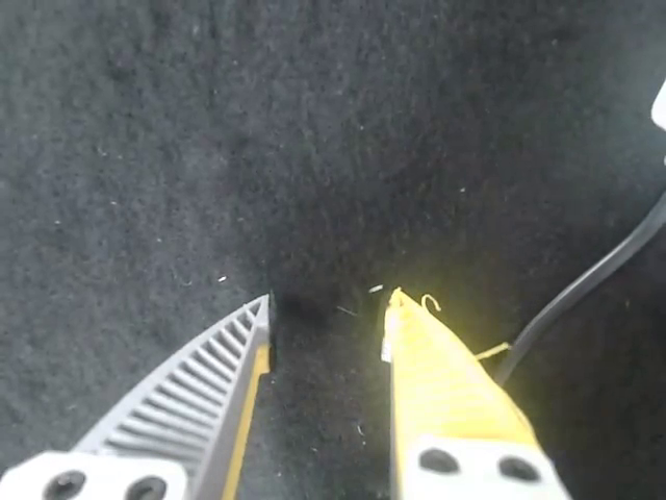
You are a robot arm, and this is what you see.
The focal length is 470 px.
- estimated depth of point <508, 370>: 130 mm
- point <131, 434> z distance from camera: 82 mm
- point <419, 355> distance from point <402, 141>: 53 mm
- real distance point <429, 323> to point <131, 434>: 65 mm
